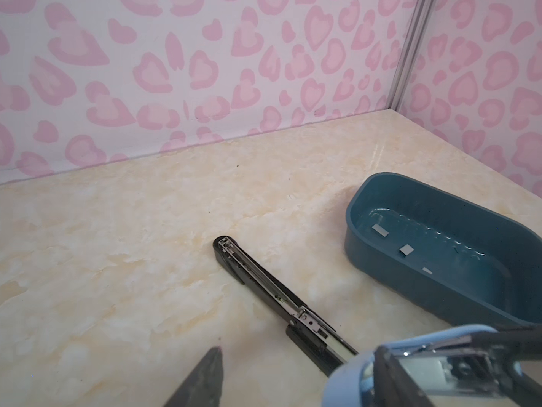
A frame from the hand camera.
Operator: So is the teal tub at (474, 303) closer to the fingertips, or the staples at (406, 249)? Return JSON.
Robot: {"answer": "teal tub"}
